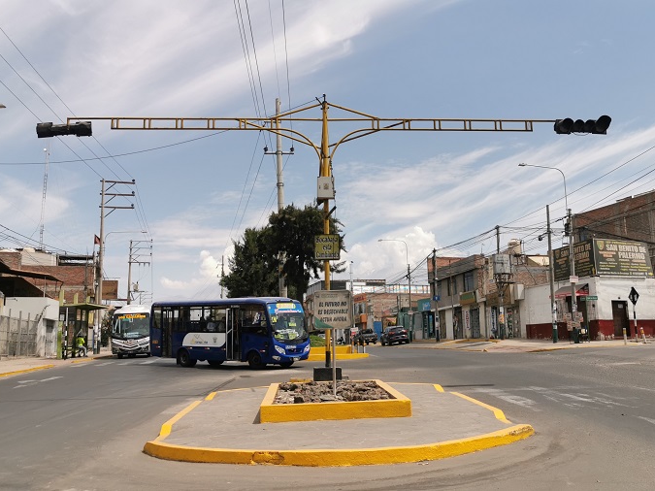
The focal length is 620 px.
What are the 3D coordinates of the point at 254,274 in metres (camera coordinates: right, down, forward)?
(-6.02, 2.37, 51.35)

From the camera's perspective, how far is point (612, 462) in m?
6.90

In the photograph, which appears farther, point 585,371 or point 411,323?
point 411,323

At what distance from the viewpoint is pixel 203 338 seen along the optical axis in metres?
26.4

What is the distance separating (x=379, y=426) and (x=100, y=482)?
393 centimetres

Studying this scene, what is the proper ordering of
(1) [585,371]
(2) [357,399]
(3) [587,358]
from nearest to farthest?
1. (2) [357,399]
2. (1) [585,371]
3. (3) [587,358]

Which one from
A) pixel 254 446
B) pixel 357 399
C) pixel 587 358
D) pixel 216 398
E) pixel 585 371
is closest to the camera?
pixel 254 446

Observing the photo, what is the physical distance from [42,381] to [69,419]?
11190mm

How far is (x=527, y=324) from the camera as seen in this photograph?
1904 inches

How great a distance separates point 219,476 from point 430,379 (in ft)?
38.1

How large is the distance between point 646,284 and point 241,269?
30.8m

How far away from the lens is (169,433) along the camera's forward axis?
905cm

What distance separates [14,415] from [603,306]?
36961 mm

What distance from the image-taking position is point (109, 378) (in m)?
21.6

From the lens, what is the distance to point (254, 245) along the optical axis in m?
52.0

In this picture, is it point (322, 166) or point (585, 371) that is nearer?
point (322, 166)

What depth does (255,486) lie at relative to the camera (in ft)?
20.8

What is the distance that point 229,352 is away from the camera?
25469 mm

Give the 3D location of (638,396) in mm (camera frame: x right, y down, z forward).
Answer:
(6205, 3015, 12275)

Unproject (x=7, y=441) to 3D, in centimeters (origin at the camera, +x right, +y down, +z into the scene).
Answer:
(-484, 297, 944)

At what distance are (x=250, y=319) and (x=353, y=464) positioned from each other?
707 inches

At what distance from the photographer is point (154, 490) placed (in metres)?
6.27
